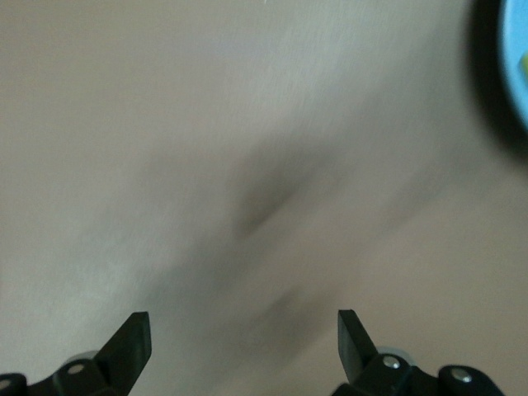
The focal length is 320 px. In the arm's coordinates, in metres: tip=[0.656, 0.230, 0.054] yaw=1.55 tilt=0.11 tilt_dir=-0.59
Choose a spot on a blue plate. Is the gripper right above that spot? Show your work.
Blue plate: pixel (506, 49)
Spot straight below the gripper: (254, 268)
Offset right in the picture ~ 0.137 m
Offset up in the picture ~ 0.134 m
Picture right, in the arm's axes = (cos(yaw), sin(yaw)) = (cos(1.55), sin(1.55)) = (0.021, 1.000)
Picture up, in the arm's axes = (-sin(yaw), cos(yaw)) = (-1.000, 0.021)
Move = offset right * picture right + offset up * picture up = 0.137 * (0.021, 1.000) + 0.134 * (-1.000, 0.021) = (-0.131, 0.140) m
Target = tip + move = (0.656, 0.230) + (-0.131, 0.140) = (0.525, 0.370) m
Distance to move = sqrt((-0.131)**2 + 0.140**2) = 0.192 m
Lined up (within 0.02 m)? 0.192 >= 0.02, so no
